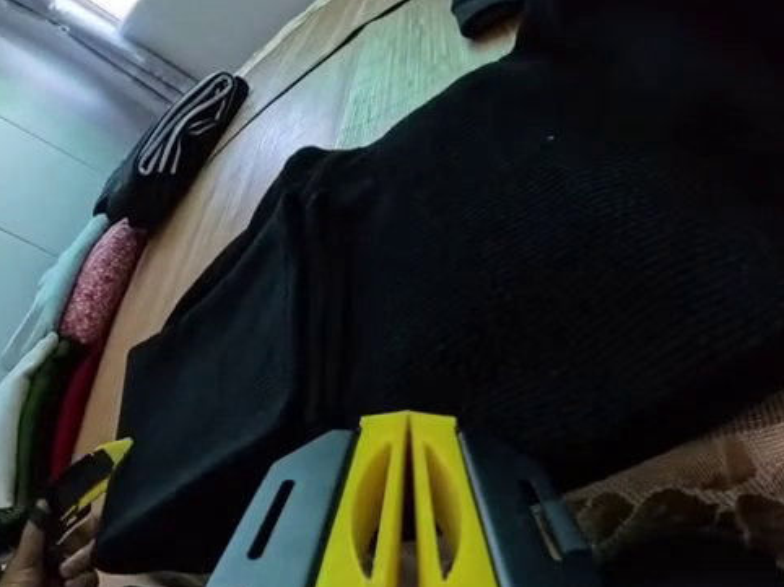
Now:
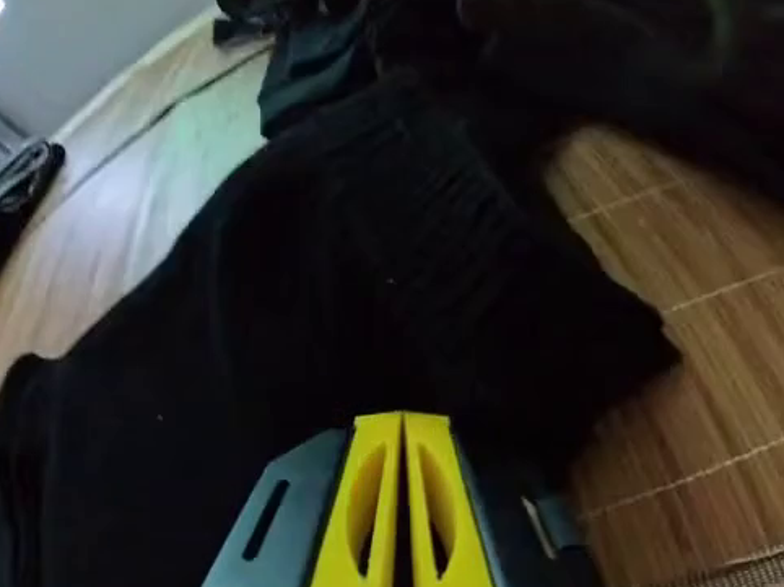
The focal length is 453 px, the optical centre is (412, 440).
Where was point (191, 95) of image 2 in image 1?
[376, 19]
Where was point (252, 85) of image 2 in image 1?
[440, 1]
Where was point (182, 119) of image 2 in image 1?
[372, 38]
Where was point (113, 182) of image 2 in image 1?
[306, 95]
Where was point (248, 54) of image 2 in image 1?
out of view
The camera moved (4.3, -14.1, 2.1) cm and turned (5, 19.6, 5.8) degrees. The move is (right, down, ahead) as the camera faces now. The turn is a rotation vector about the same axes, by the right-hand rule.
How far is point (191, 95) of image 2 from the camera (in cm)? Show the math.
Same point in image 1: (376, 19)
Lens distortion: too large to triangulate
Estimated depth ≈ 86.9 cm
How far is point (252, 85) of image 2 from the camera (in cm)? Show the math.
Same point in image 1: (440, 1)
Lens distortion: too large to triangulate
Estimated depth ≈ 72.6 cm
